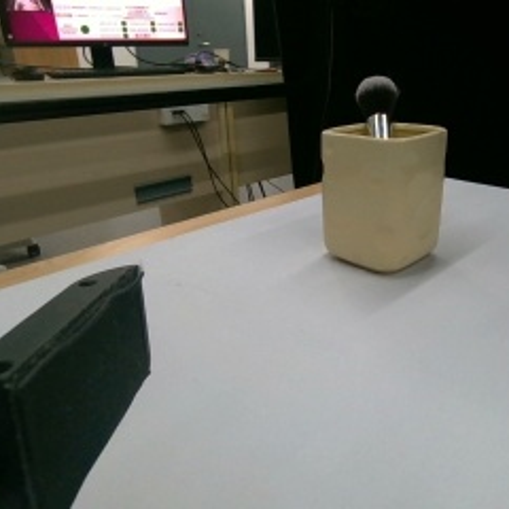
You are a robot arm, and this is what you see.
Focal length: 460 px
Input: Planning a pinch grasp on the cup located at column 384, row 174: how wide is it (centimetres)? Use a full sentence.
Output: The physical width of the cup located at column 384, row 174 comes out to 9.7 cm.
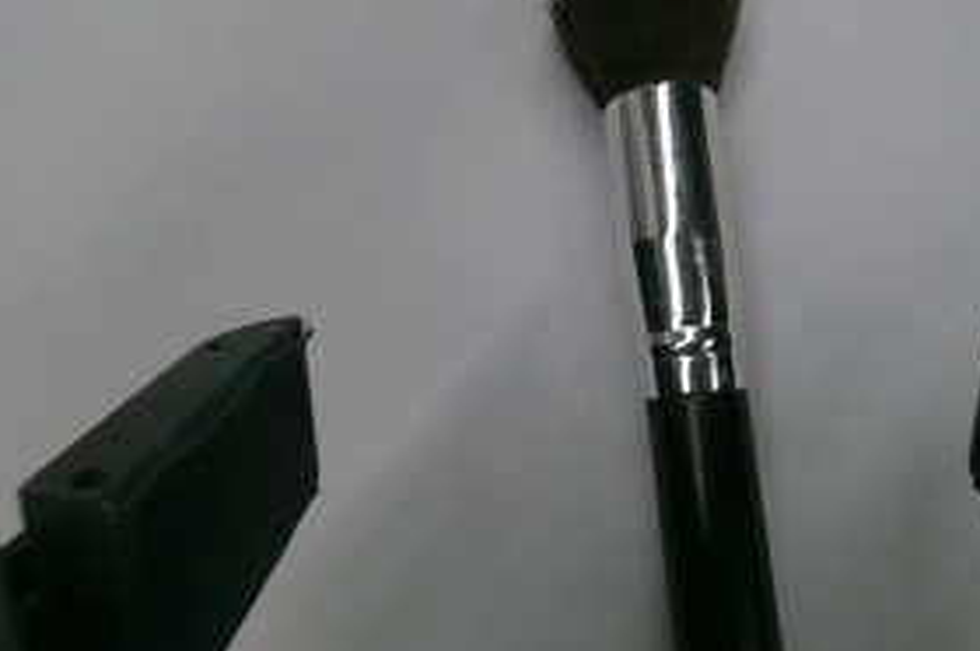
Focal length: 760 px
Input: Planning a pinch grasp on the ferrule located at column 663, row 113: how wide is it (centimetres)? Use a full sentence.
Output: The physical width of the ferrule located at column 663, row 113 comes out to 1.6 cm.
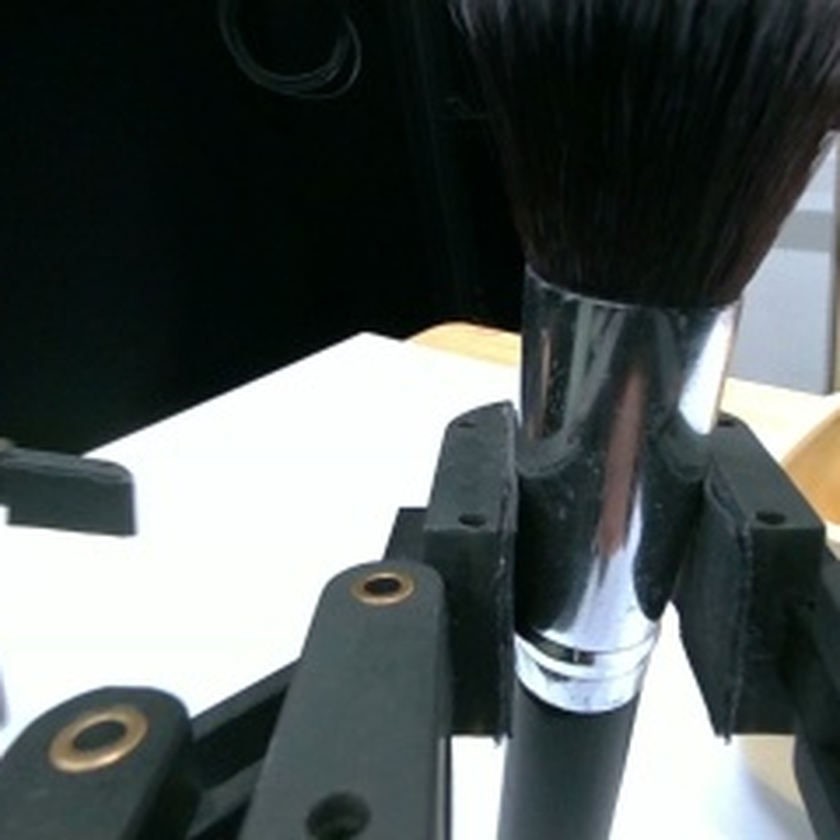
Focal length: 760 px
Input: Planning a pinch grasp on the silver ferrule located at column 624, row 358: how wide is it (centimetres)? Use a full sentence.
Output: The physical width of the silver ferrule located at column 624, row 358 comes out to 2.0 cm.
